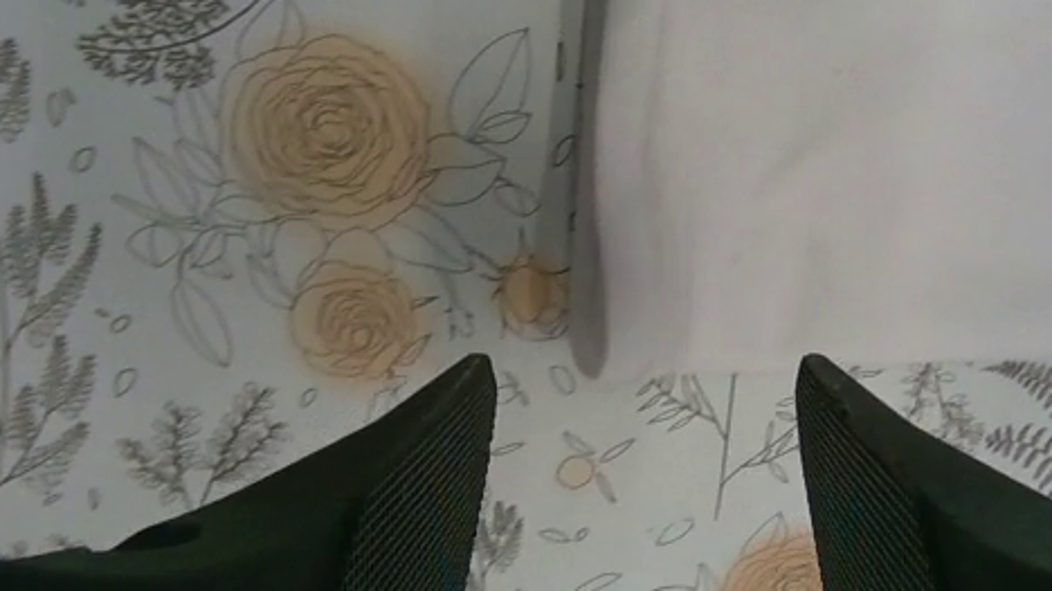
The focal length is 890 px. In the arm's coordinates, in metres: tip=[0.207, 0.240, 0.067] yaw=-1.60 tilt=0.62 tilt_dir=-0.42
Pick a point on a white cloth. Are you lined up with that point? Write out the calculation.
White cloth: at (987, 68)
Spot straight below the gripper: (583, 276)
Error right in the image: about 0.098 m
Error up in the image: about 0.044 m
Image right, in the arm's axes = (cos(yaw), sin(yaw)) = (cos(-1.60), sin(-1.60)) = (-0.029, -1.000)
Image up, in the arm's axes = (-sin(yaw), cos(yaw)) = (1.000, -0.029)
Move = error right * image right + error up * image up = 0.098 * (-0.029, -1.000) + 0.044 * (1.000, -0.029) = (0.041, -0.099) m
Goal = tip + move = (0.207, 0.240) + (0.041, -0.099) = (0.248, 0.141) m
Distance to move = sqrt(0.041^2 + (-0.099)^2) = 0.107 m
Lined up (within 0.02 m)? 0.107 >= 0.02, so no
